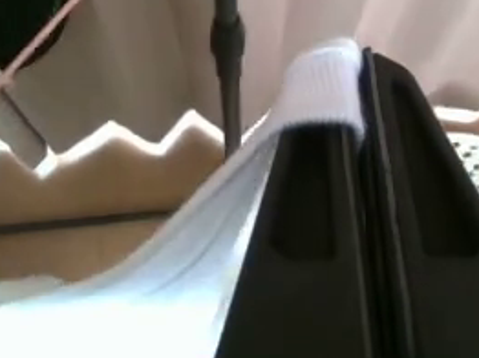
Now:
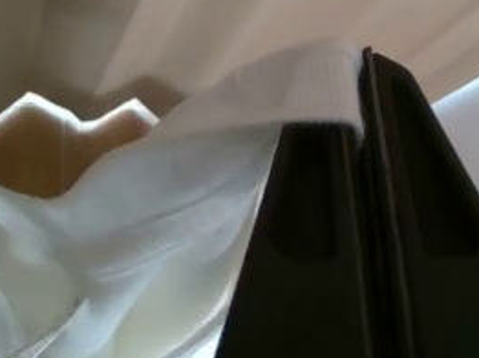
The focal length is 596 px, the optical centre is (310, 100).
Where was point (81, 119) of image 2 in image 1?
hidden
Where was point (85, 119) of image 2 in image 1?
hidden
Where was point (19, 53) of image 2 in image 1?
[263, 76]
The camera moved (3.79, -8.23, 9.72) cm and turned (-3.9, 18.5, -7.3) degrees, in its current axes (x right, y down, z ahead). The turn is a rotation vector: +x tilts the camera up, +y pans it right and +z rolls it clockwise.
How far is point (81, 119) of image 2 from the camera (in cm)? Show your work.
Same point in image 1: hidden, so can't triangulate
Depth: about 124.4 cm
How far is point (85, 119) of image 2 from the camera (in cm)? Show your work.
Same point in image 1: hidden, so can't triangulate
Depth: about 123.9 cm
